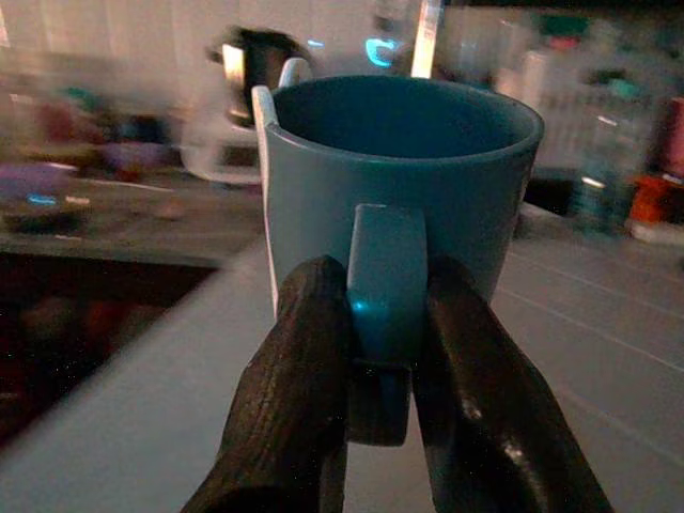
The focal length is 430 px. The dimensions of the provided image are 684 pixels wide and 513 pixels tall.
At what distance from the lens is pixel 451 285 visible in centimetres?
7.7

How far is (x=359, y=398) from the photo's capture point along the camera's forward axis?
0.278ft

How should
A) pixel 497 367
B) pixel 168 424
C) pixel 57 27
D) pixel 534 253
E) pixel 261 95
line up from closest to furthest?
pixel 497 367 → pixel 261 95 → pixel 168 424 → pixel 534 253 → pixel 57 27

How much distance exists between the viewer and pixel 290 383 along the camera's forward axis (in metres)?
0.060

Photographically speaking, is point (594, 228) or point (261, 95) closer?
point (261, 95)

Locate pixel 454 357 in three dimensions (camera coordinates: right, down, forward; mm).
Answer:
(17, 16, 64)

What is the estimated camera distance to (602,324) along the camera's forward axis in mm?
382

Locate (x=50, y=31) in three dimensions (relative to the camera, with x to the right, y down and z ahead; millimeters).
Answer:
(-662, -499, 984)

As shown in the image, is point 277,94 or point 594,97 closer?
point 277,94

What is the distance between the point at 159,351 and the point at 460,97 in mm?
293

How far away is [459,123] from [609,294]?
380 millimetres

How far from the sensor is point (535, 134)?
0.354 feet

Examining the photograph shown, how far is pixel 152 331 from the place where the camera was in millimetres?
368

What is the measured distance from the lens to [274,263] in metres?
0.129

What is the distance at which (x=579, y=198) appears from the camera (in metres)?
0.646

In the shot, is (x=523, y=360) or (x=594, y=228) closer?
(x=523, y=360)

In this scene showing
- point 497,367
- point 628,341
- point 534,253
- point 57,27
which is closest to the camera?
point 497,367

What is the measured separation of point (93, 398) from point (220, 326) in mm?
114

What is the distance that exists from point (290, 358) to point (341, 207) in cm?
4.0

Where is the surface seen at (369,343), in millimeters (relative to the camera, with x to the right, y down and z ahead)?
(5, 16, 75)

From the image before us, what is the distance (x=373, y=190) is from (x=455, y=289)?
0.088ft

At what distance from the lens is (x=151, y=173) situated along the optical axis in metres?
1.033
